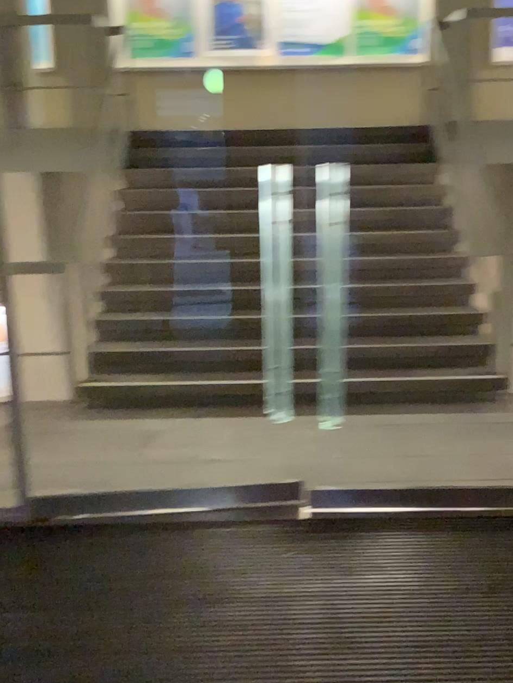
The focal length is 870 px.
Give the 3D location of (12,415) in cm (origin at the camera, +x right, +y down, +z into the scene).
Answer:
(-113, 35, 406)

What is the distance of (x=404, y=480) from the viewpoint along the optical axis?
419 cm

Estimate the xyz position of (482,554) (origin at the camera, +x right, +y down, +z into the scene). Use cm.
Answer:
(92, 87, 349)

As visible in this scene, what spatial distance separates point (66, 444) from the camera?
4865mm

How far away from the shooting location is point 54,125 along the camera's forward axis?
3.68 meters

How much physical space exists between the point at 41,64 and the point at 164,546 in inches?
80.6

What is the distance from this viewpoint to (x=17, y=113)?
3.59 metres

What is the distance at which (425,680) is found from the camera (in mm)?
2621

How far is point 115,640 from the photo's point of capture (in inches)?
114

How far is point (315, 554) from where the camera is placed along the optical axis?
355cm

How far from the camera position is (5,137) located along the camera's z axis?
3.60m

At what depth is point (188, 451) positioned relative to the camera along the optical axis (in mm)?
4687

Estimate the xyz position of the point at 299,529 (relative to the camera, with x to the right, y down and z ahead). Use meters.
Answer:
(0.19, 0.83, 3.79)
